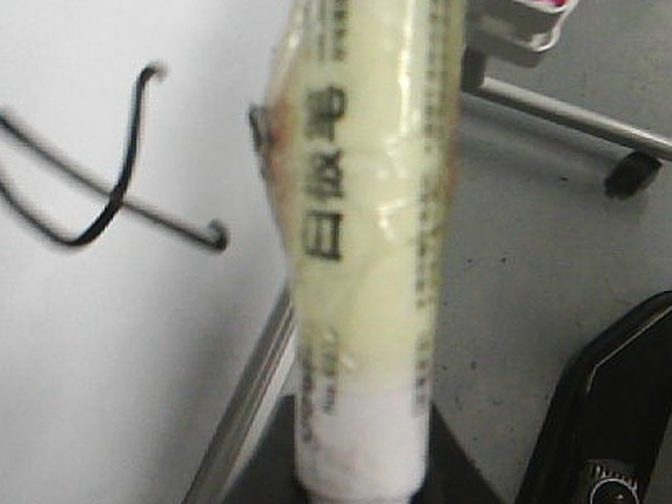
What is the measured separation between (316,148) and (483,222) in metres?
1.042

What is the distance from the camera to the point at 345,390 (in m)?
0.085

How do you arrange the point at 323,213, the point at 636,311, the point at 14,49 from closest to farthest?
the point at 323,213
the point at 14,49
the point at 636,311

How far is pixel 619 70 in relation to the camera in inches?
44.62

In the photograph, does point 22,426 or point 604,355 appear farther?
point 604,355

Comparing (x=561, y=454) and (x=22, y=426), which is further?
(x=561, y=454)

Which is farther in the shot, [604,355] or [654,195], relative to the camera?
[654,195]

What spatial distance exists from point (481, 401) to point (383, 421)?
0.998 m

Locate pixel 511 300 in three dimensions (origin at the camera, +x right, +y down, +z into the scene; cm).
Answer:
(23.2, 6.4, 107.8)

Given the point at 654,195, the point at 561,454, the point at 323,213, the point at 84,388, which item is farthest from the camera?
the point at 654,195

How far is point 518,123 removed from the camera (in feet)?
3.699

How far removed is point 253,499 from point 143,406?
0.130m

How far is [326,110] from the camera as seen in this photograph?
0.262 ft

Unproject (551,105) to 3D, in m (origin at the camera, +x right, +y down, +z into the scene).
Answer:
(0.275, -0.187, 1.037)

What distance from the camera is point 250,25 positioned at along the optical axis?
21.3 centimetres

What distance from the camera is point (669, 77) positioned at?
1.127 metres

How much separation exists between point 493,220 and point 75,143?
95.6cm

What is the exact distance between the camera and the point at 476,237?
1099mm

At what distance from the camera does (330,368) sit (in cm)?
8.5

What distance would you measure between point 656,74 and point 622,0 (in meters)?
0.118

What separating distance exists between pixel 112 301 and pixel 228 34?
7.3cm

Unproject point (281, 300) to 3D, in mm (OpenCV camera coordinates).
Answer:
(-15, 14, 233)

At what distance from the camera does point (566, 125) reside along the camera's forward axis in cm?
105.5
